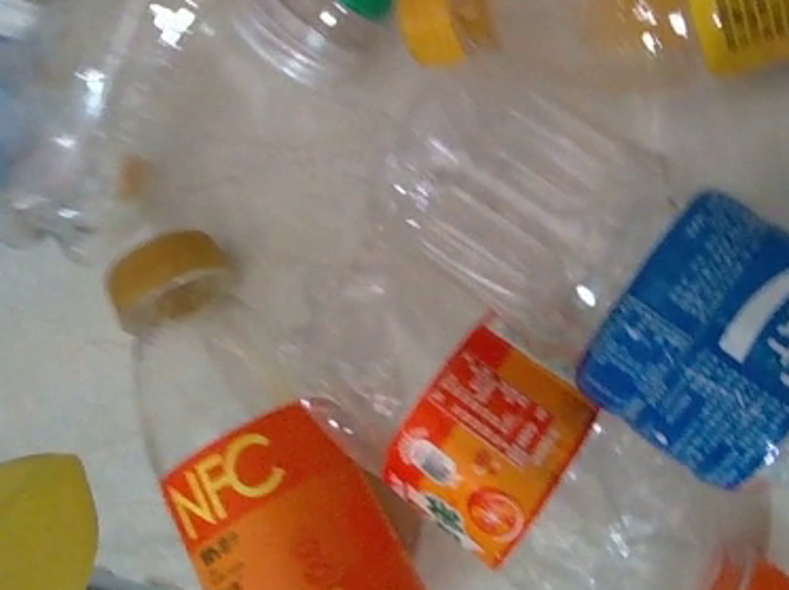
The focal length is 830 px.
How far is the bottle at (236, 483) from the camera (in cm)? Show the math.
Physical size ≈ 5.1 cm
Edges: (171, 516), (326, 438)
Size in pixels = √((326 − 171)² + (516 − 438)²) = 174 px
Distance from the camera = focal length × physical size ÷ size in pixels = 830 × 5.1 ÷ 174 = 24.3 cm
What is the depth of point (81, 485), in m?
0.091
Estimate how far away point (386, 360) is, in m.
0.218
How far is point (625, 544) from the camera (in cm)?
21.7
